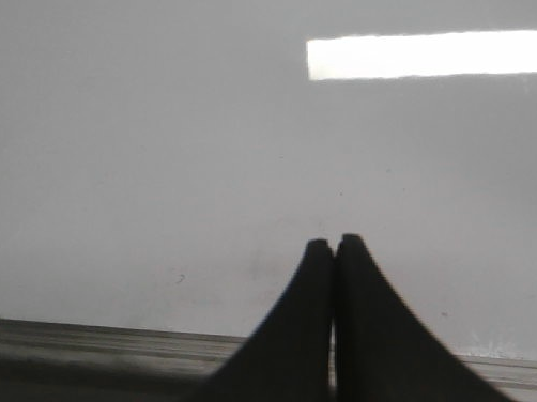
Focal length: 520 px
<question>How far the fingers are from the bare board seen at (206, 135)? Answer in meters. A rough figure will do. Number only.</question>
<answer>0.19</answer>
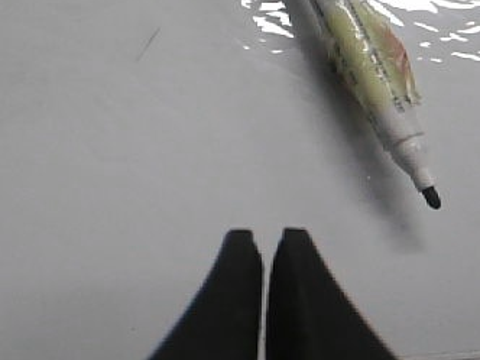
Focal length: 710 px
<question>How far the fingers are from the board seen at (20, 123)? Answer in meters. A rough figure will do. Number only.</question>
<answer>0.19</answer>
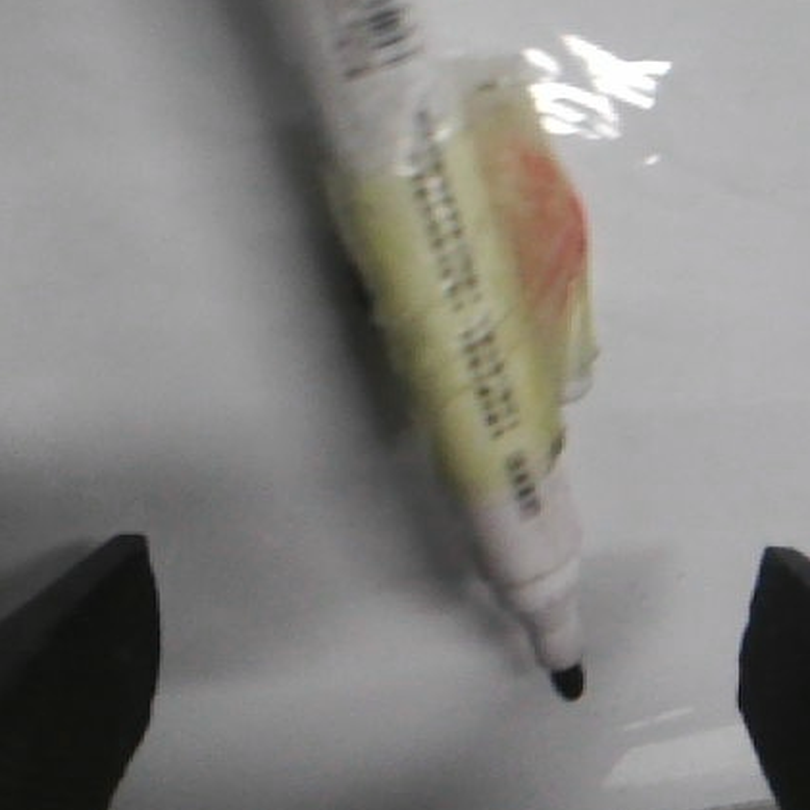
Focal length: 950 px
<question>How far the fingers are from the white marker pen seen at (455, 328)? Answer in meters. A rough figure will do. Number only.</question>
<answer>0.04</answer>
